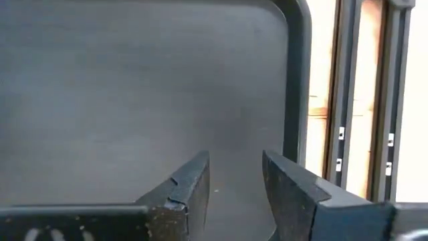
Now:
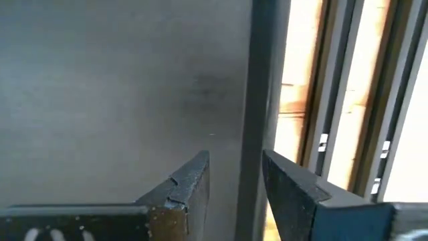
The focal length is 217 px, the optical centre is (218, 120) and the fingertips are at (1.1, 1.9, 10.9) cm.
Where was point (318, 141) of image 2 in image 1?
[338, 134]
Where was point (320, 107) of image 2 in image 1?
[336, 112]
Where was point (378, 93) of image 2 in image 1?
[380, 102]
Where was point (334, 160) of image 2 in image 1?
[352, 151]
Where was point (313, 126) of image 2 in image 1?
[333, 125]
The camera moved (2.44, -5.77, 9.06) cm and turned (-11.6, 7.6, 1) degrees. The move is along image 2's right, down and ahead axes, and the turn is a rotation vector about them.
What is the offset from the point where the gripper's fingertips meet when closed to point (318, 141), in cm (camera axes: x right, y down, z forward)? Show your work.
Match in image 1: (338, 134)
Lens distortion: small
Without the rotation = (338, 134) rotated by (11.6, -7.6, -1) degrees = (303, 89)
Parallax in y = 89 − 141 = -52 px
Pixels from centre = 89 − 120 = -31 px
Depth = (focal length × move down − pixels from centre × move ahead) ÷ parallax = (217 × (-5.77) − (-31) × 9.06) ÷ (-52) = (-1252.09 − (-280.86)) ÷ (-52) = -971.23 ÷ (-52) = 18.7 cm
Right of the camera = (x − centre x) × depth ÷ focal length = (318 − 218) × 18.7 ÷ 217 = 8.6 cm
Down from the camera = (y − centre y) × depth ÷ focal length = (141 − 120) × 18.7 ÷ 217 = 1.8 cm
From the fingertips = (right, down, depth) − fingertips = (8.6, 1.8, 18.7) − (1.1, 1.9, 10.9) = (7.5, -0.1, 7.8) cm
Between the fingers? no
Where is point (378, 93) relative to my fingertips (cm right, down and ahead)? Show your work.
Match in image 1: (380, 102)
Lens distortion: small
Without the rotation = (380, 102) rotated by (11.6, -7.6, -1) degrees = (343, 57)
Parallax in y = 57 − 93 = -36 px
Pixels from centre = 57 − 120 = -63 px
Depth = (focal length × move down − pixels from centre × move ahead) ÷ parallax = (217 × (-5.77) − (-63) × 9.06) ÷ (-36) = (-1252.09 − (-570.78)) ÷ (-36) = -681.31 ÷ (-36) = 18.9 cm
Right of the camera ≈ 14.2 cm
Down from the camera ≈ -2.4 cm
From the fingertips = (right, down, depth) − fingertips = (14.2, -2.4, 18.9) − (1.1, 1.9, 10.9) = (13.1, -4.3, 8.0) cm
Between the fingers? no
